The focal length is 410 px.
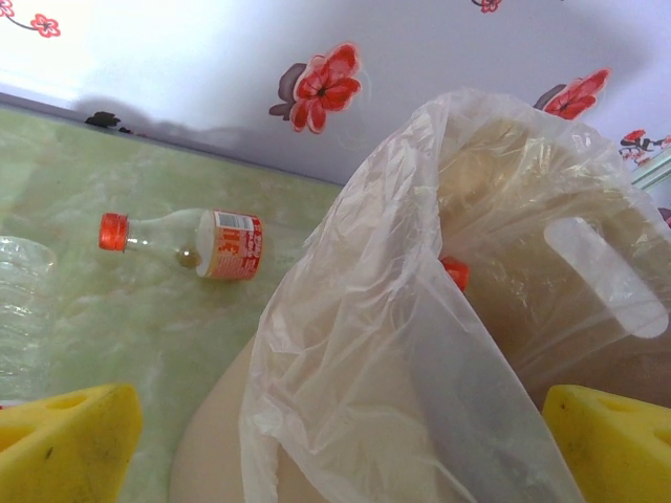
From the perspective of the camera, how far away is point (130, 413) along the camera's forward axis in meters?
0.095

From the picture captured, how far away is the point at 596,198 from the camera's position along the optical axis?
8.19 inches

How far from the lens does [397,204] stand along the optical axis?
0.086 meters

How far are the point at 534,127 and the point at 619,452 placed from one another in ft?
0.487

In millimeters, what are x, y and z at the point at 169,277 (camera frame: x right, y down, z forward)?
(-150, 24, 371)

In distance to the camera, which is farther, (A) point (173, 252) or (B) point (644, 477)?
(A) point (173, 252)

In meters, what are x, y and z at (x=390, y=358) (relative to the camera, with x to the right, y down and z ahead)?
(0.009, 0.018, 0.069)

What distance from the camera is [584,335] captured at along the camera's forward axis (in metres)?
0.243

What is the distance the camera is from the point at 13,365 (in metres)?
0.279

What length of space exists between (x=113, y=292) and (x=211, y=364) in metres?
0.100

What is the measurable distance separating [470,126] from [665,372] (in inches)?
7.16

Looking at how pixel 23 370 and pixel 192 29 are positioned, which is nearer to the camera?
pixel 23 370

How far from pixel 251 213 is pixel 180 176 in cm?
8.3

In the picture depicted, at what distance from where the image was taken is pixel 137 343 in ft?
1.077

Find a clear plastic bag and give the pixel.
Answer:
(367, 346)

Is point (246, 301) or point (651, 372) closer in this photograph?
point (651, 372)

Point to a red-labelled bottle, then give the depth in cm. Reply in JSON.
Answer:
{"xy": [185, 236], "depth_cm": 37.0}

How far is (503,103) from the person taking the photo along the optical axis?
0.165 m

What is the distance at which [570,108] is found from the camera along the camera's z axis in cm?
55.4
